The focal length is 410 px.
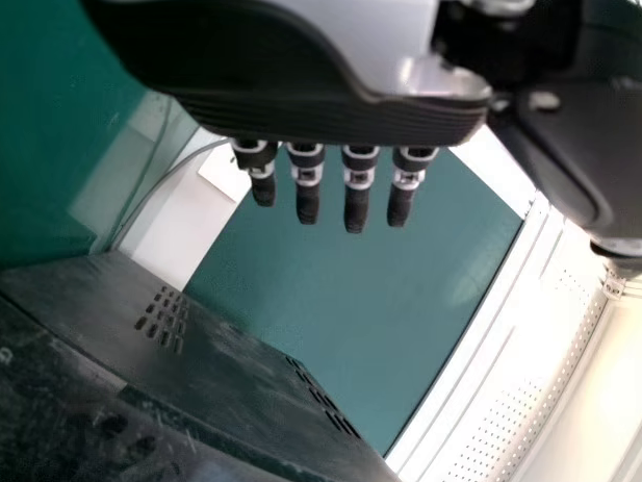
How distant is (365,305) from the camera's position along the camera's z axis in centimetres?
58.0

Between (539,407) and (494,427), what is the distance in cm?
11.5

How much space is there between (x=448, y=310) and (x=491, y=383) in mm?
166

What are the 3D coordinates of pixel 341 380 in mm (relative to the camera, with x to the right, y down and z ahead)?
(30, 205, 577)

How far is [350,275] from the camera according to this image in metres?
0.569

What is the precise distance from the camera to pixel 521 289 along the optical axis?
2.114 feet

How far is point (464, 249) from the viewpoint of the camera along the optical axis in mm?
620

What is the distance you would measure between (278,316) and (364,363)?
15.2 cm

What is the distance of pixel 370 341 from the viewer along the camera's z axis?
587mm

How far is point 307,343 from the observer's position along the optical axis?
22.07 inches

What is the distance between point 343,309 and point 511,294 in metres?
0.295

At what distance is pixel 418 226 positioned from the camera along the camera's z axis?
0.593m

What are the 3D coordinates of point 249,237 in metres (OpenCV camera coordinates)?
(-0.093, -0.004, 0.525)

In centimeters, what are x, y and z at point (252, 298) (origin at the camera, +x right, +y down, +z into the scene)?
(-9.1, 7.6, 53.3)

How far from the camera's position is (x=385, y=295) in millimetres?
587

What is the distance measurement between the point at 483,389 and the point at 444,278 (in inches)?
8.54

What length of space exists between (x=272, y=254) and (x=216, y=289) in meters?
0.086

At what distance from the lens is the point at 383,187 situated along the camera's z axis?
57.2 cm
